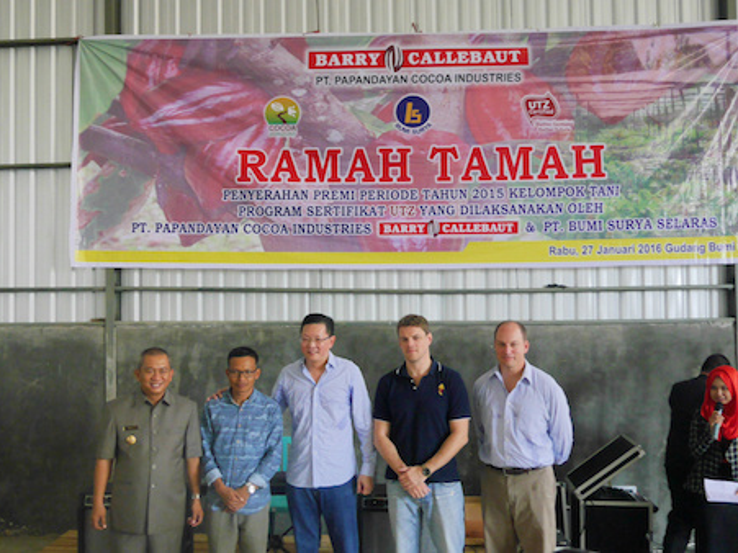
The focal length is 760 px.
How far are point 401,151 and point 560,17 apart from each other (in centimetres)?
157

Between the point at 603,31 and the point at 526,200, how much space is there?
51.7 inches

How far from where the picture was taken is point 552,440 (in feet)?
11.8

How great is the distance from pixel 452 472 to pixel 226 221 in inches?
107

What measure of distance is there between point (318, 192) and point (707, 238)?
2708mm

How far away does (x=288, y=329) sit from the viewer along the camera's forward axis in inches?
218

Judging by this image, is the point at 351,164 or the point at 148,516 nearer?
the point at 148,516

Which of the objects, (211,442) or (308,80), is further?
(308,80)

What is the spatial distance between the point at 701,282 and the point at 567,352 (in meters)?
1.09

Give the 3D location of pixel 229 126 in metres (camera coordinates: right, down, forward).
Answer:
(-1.00, -1.07, 5.40)

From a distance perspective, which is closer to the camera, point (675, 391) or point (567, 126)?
point (675, 391)

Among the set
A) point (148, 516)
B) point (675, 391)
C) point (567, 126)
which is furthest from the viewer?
point (567, 126)

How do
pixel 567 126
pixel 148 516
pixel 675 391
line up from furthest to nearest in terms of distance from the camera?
pixel 567 126 > pixel 675 391 > pixel 148 516

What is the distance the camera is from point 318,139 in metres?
5.40

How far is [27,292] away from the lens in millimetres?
5692

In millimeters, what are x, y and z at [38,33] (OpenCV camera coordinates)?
(-2530, -1860, 5715)

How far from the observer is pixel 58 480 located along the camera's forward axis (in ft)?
18.3

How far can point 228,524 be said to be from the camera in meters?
3.44

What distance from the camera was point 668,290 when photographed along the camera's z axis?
5.54 metres

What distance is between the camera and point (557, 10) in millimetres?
5630

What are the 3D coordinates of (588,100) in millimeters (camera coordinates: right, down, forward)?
(1526, -1226, 5366)

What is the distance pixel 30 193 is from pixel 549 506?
4.38m

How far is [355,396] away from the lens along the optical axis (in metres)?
3.71
